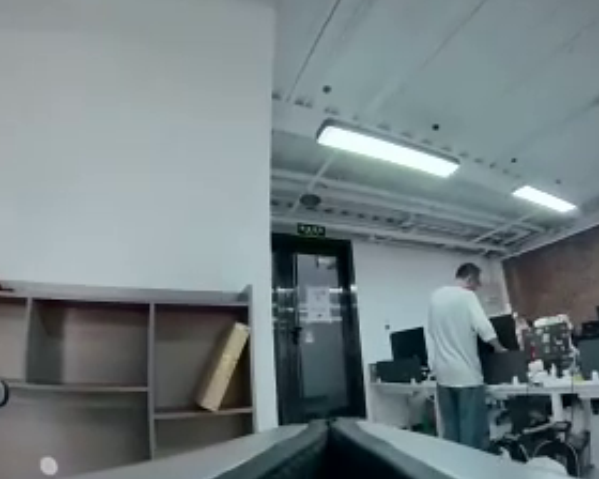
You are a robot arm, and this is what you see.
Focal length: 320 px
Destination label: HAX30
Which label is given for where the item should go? HAX30
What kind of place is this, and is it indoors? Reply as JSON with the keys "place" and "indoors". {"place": "office or workshop", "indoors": true}
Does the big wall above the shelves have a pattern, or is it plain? Plain, with no pattern
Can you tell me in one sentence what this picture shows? A person in a white T-shirt stands at a cluttered desk in a room with a dark door, ceiling lights and an open shelving unit by a pale wall.
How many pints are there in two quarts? Four pints
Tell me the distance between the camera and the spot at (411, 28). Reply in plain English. I'd say 1.67 m.
